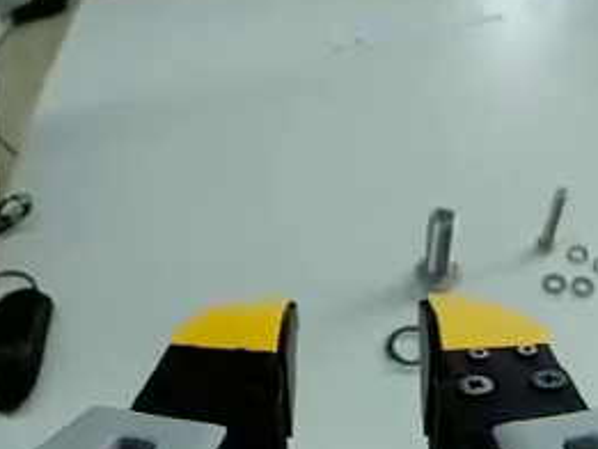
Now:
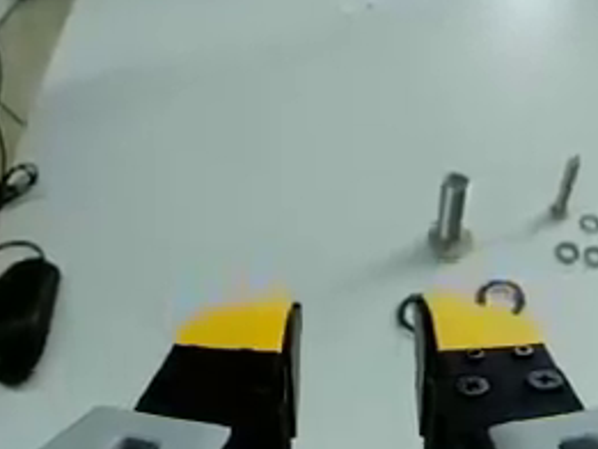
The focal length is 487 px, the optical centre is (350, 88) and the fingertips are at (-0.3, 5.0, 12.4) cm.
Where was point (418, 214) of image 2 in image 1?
[406, 248]
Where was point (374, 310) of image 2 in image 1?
[365, 340]
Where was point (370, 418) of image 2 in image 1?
[364, 444]
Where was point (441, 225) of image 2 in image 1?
[428, 260]
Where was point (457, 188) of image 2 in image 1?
[443, 224]
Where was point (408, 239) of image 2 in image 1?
[397, 272]
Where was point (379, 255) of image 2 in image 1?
[368, 285]
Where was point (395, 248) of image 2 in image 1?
[384, 280]
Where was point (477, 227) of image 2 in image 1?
[465, 261]
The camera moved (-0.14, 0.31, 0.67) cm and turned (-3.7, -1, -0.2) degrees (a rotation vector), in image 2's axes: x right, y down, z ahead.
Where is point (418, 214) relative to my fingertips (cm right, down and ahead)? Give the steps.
Match in image 1: (406, 248)
Lens distortion: small
Corrected for the turn = (406, 248) rotated by (3.7, 1, 0.2) degrees = (413, 214)
Parallax in x = 413 - 418 = -5 px, too small to triangulate
Depth ≈ 37.4 cm
Right of the camera ≈ 5.4 cm
Down from the camera ≈ 9.9 cm
From the fingertips = (right, down, depth) - fingertips = (5.4, 9.9, 37.4) - (-0.3, 5.0, 12.4) = (5.7, 4.9, 25.0) cm
Would the fingertips close on that exact spot? no
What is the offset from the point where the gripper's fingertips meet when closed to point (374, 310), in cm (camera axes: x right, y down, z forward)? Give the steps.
Match in image 1: (365, 340)
Lens distortion: too large to triangulate
Depth ≈ 30.4 cm
Right of the camera ≈ 1.6 cm
Down from the camera ≈ 15.0 cm
From the fingertips = (right, down, depth) - fingertips = (1.6, 15.0, 30.4) - (-0.3, 5.0, 12.4) = (1.9, 10.0, 18.0) cm
Would the fingertips close on that exact spot? no
